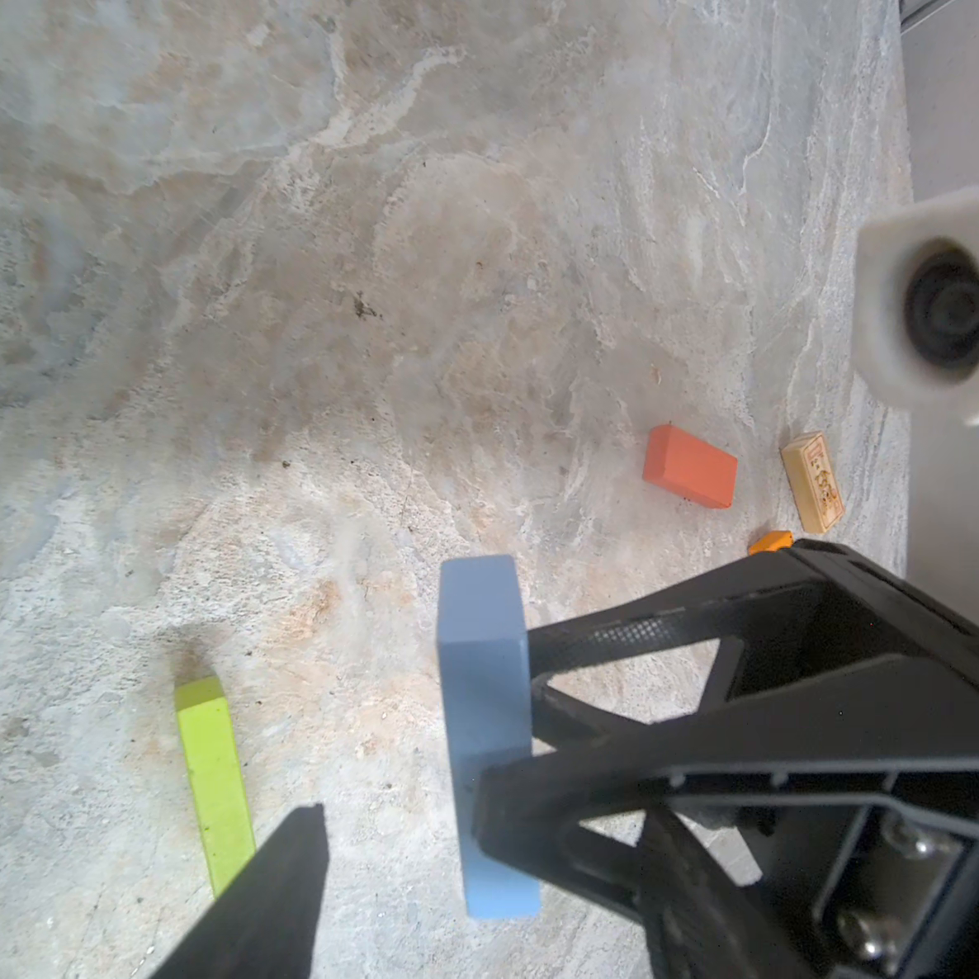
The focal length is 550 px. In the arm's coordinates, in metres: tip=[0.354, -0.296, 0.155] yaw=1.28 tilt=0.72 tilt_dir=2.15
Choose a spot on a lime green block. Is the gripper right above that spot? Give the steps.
Lime green block: pixel (200, 698)
Where the gripper would land: (474, 837)
Gap right in the picture ≈ -0.033 m
Gap up in the picture ≈ 0.001 m
Picture right, in the arm's axes = (cos(yaw), sin(yaw)) = (cos(1.28), sin(1.28)) = (0.287, 0.958)
Picture up, in the arm's axes = (-sin(yaw), cos(yaw)) = (-0.958, 0.287)
Move = gap right × picture right + gap up × picture up = -0.033 × (0.287, 0.958) + 0.001 × (-0.958, 0.287) = (-0.010, -0.031) m
Goal = tip + move = (0.354, -0.296) + (-0.010, -0.031) = (0.344, -0.327) m
Length of the move = √((-0.010)² + (-0.031)²) = 0.033 m
Lined up (within 0.02 m)? 0.033 ≥ 0.02, so no
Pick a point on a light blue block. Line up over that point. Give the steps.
Light blue block: pixel (485, 688)
Where the gripper would land: (474, 837)
Gap right in the picture ≈ 0.000 m
Gap up in the picture ≈ 0.023 m
Picture right, in the arm's axes = (cos(yaw), sin(yaw)) = (cos(1.28), sin(1.28)) = (0.287, 0.958)
Picture up, in the arm's axes = (-sin(yaw), cos(yaw)) = (-0.958, 0.287)
Move = gap right × picture right + gap up × picture up = 0.000 × (0.287, 0.958) + 0.023 × (-0.958, 0.287) = (-0.022, 0.007) m
Goal = tip + move = (0.354, -0.296) + (-0.022, 0.007) = (0.332, -0.289) m
Length of the move = √((-0.022)² + 0.007²) = 0.023 m
Lined up already (within 0.02 m)? 0.023 ≥ 0.02, so no
